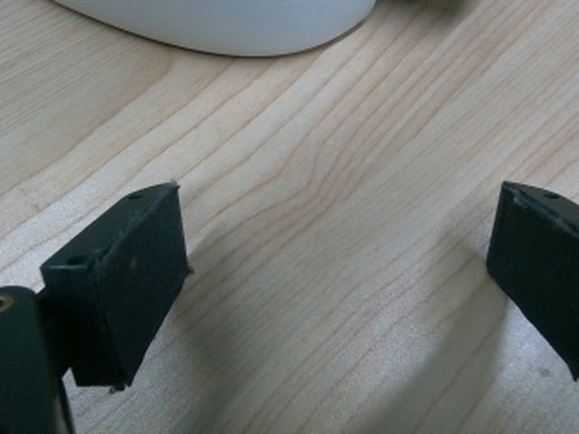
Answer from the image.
### Estimate how far from the lens the table at (x=335, y=252) is. In centimetres, please. Number only.
10.2

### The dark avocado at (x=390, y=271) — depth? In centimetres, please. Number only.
No dark avocado in view.

### I'd like the distance from the camera to the surface at (x=44, y=214). In centimetres, please. Number only.
11.1

